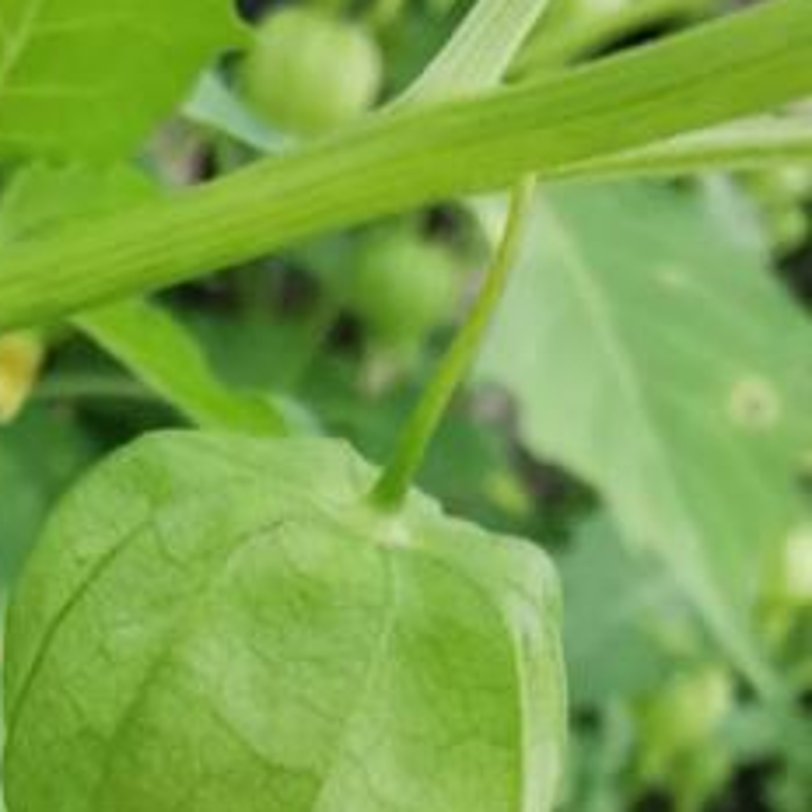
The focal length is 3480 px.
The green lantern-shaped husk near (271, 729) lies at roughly 15 cm from the camera.
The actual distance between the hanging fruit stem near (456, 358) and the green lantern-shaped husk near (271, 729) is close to 2 cm.
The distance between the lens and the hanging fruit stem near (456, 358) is 16 cm.
